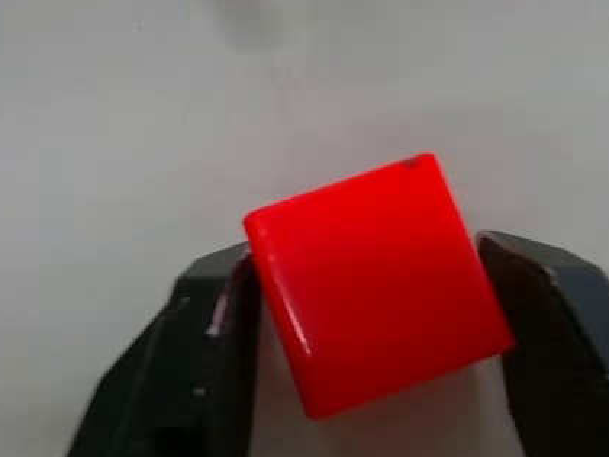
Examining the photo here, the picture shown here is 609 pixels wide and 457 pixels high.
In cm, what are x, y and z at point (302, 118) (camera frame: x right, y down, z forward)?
(0.0, -2.1, 10.7)

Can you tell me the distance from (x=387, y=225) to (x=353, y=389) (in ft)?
0.074

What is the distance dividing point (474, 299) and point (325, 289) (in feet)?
0.067

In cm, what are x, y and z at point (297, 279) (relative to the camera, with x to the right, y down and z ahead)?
(-0.1, 0.7, 7.9)

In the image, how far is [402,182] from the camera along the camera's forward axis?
0.264ft

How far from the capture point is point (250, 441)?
9.0 centimetres

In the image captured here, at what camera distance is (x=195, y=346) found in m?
0.067

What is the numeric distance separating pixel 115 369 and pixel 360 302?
32 mm

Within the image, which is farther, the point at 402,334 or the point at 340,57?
the point at 340,57

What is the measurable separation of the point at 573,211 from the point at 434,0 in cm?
4.9

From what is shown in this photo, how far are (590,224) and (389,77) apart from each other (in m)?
0.045

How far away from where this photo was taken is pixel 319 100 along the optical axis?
108 millimetres

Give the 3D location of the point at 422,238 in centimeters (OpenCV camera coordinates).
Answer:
(1.6, 0.1, 7.8)

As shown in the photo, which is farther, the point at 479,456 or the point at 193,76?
the point at 193,76

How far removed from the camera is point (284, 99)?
0.357ft

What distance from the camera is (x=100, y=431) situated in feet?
0.202

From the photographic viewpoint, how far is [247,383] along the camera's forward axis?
8.5 centimetres

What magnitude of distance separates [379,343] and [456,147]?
1.69 inches

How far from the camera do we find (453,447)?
8.8 cm

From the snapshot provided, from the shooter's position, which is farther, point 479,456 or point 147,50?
point 147,50

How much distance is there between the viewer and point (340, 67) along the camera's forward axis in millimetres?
109
